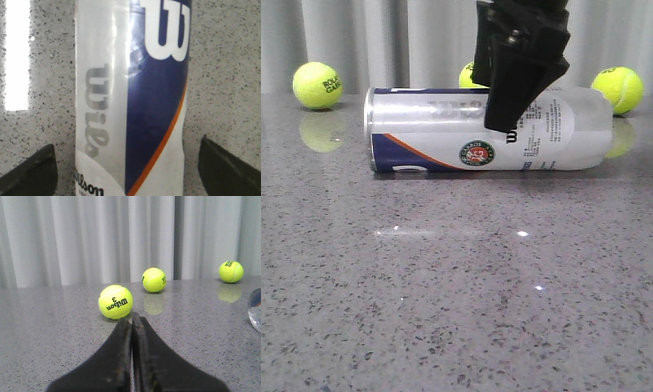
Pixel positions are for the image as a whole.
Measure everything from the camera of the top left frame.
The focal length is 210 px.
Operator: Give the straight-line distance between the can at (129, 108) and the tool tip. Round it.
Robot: The can at (129, 108) is 0.03 m away.
